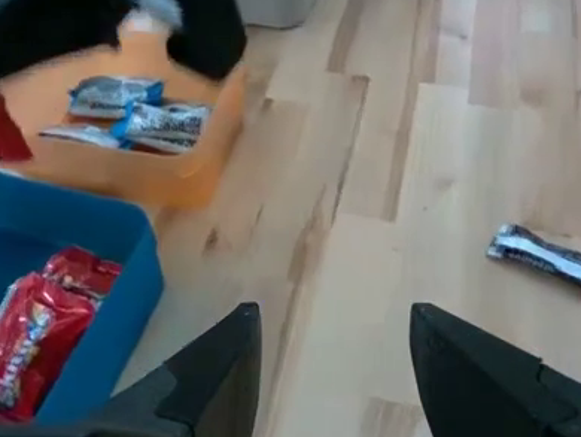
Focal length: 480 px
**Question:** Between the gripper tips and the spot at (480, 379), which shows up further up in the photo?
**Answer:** the gripper tips

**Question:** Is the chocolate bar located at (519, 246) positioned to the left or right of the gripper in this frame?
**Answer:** right

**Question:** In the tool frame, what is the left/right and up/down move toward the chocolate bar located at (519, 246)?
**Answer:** 14.0 centimetres right; 5.9 centimetres down

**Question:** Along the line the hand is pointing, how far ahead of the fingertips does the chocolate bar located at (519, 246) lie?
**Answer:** 20.3 centimetres

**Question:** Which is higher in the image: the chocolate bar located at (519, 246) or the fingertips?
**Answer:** the chocolate bar located at (519, 246)

